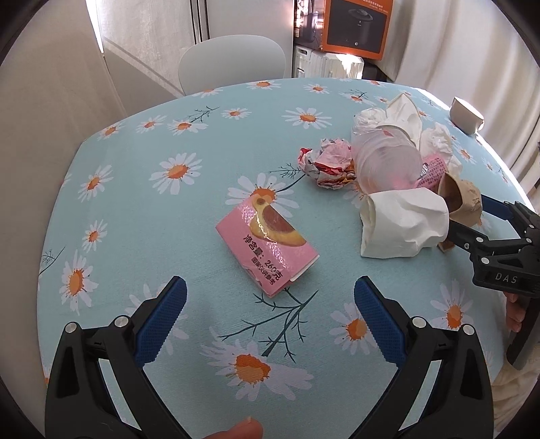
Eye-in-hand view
hey which is further back, pixel (217, 168) or pixel (336, 293) pixel (217, 168)
Tell me the distance between the camera and pixel (124, 205). Measure in cm. 17.7
Check: pixel (290, 149) nearer than 40 cm to camera? yes
More than 51 cm between the camera and pixel (312, 53)? yes
what is distance of pixel (347, 231) to the camera
Measure in cm. 16.1
From this vantage point, how far off is pixel (265, 312) (cm)? 12.8
